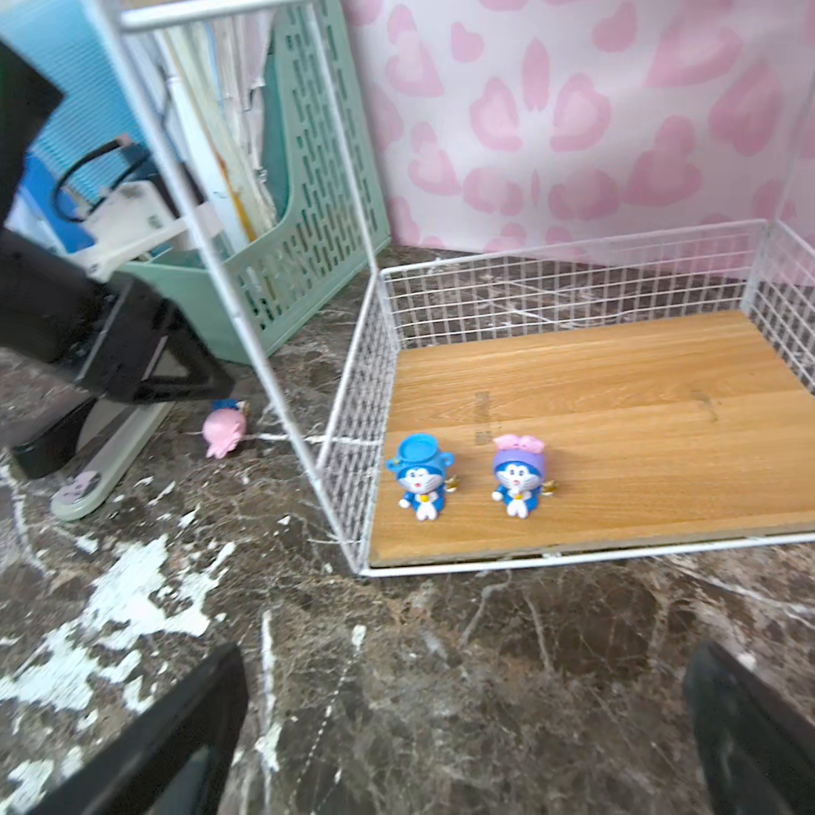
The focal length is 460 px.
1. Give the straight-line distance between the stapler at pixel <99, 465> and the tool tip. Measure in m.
0.362 m.
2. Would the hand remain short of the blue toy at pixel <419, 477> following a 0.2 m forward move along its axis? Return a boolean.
False
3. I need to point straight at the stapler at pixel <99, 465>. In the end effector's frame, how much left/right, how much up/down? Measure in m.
0.271 m left, 0.097 m down.
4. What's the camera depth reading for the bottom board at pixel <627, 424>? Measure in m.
0.305 m.
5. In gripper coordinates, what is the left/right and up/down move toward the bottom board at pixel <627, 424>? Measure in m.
0.108 m right, 0.057 m down.
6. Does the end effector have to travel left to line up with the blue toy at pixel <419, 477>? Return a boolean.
True
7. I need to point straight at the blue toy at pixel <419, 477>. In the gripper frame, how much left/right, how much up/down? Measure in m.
0.026 m left, 0.054 m down.
